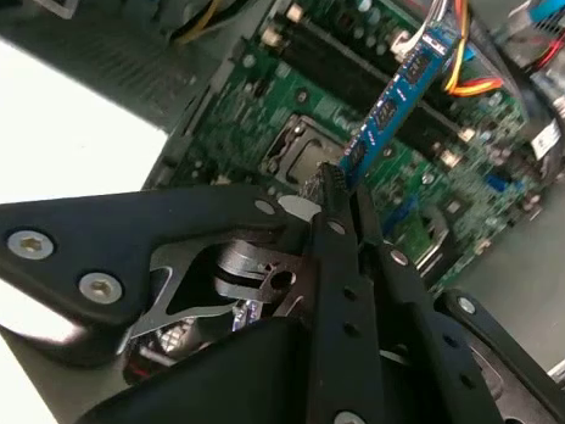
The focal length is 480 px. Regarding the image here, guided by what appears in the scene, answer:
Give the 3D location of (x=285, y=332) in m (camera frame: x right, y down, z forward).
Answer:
(0.001, 0.022, 0.088)

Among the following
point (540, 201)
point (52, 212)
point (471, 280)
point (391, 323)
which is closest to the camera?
point (52, 212)

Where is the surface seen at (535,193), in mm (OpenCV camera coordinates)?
(193, -14, 358)

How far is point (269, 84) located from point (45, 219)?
0.899 ft

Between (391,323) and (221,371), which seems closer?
(221,371)

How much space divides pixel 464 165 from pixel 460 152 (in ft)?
0.082

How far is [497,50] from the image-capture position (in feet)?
0.873

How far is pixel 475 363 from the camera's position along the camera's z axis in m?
0.091

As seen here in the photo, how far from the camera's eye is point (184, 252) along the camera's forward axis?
99 millimetres

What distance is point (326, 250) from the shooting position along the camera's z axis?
111 mm

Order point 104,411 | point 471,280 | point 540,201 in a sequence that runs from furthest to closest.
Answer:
point 471,280 → point 540,201 → point 104,411

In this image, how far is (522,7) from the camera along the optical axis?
26.9 cm

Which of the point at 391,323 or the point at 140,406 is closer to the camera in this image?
the point at 140,406

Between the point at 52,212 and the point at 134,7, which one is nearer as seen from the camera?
the point at 52,212

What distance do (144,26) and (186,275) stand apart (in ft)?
0.813

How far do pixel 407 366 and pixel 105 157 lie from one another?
169 mm

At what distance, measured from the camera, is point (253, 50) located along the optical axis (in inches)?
12.97

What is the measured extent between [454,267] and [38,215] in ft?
1.221

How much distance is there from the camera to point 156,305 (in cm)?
9.8

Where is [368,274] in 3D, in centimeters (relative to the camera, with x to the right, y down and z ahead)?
(2.3, 1.7, 12.6)

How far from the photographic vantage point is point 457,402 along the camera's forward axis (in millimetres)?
77

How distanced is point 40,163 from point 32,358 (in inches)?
6.61

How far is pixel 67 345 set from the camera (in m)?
0.072
